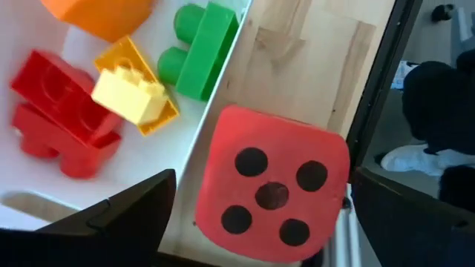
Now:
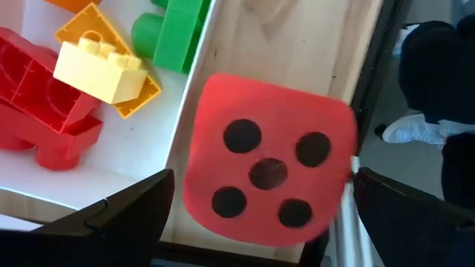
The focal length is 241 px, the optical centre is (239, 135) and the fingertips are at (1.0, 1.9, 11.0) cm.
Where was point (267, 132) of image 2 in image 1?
[273, 159]
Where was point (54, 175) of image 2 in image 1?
[73, 182]
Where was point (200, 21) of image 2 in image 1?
[219, 56]
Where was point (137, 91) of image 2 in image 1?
[158, 113]
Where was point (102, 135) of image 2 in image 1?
[121, 150]
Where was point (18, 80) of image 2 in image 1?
[56, 98]
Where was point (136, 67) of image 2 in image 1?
[161, 93]
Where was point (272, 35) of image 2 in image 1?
[280, 72]
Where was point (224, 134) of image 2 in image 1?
[235, 159]
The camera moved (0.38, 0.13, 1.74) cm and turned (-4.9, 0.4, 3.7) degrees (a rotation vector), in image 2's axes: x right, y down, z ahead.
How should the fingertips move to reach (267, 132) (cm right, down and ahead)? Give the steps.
In image 1: (273, 159)
Lens distortion: small
Without the rotation = (273, 159) rotated by (4.9, -0.4, -3.7) degrees = (272, 136)
Parallax in x = 272 − 267 = 5 px, too small to triangulate
Estimated depth ≈ 10.9 cm
Right of the camera = (x − centre x) × depth / focal length = (267 − 239) × 10.9 / 241 = 1.3 cm
Down from the camera = (y − centre y) × depth / focal length = (132 − 135) × 10.9 / 241 = -0.1 cm
From the fingertips = (right, down, depth) − fingertips = (1.3, -0.1, 10.9) − (1.0, 1.9, 11.0) = (0.3, -2.0, -0.1) cm
Between the fingers? no
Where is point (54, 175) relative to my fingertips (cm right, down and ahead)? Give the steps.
In image 1: (73, 182)
Lens distortion: small
Without the rotation = (73, 182) rotated by (4.9, -0.4, -3.7) degrees = (76, 172)
Parallax in x = 76 − 54 = 22 px
Pixels from centre = 76 − 239 = -163 px
Depth = (focal length × move right − pixels from centre × move ahead) / parallax = (241 × 0.38 − (-163) × 1.74) / 22 = (91.58 − (-283.62)) / 22 = 375.2 / 22 = 17.1 cm
Right of the camera ≈ -13.3 cm
Down from the camera ≈ 2.9 cm
From the fingertips = (right, down, depth) − fingertips = (-13.3, 2.9, 17.1) − (1.0, 1.9, 11.0) = (-14.3, 1.0, 6.1) cm
Between the fingers? no
